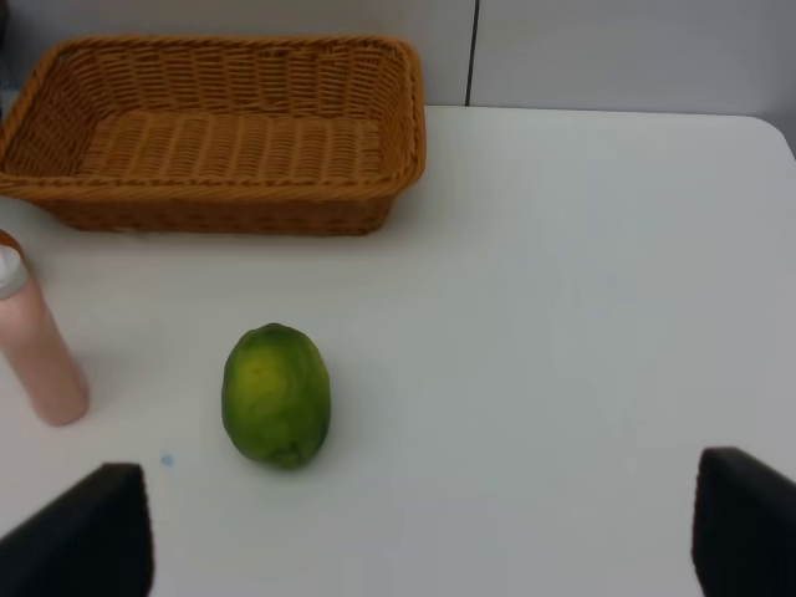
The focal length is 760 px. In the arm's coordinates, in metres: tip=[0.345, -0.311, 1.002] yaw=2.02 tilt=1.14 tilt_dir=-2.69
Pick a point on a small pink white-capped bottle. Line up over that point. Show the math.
Small pink white-capped bottle: pixel (31, 342)
Going straight down, the gripper lands: below the image
Offset right in the image: about -0.178 m
Offset up in the image: about 0.188 m
Image right, in the arm's axes = (cos(yaw), sin(yaw)) = (cos(2.02), sin(2.02)) = (-0.434, 0.901)
Image up, in the arm's axes = (-sin(yaw), cos(yaw)) = (-0.901, -0.434)
Move = offset right * image right + offset up * image up = -0.178 * (-0.434, 0.901) + 0.188 * (-0.901, -0.434) = (-0.092, -0.242) m
Goal = tip + move = (0.345, -0.311) + (-0.092, -0.242) = (0.253, -0.553) m
Length of the move = sqrt((-0.092)^2 + (-0.242)^2) = 0.259 m
Lined up to begin with (within 0.02 m)? 0.259 >= 0.02, so no
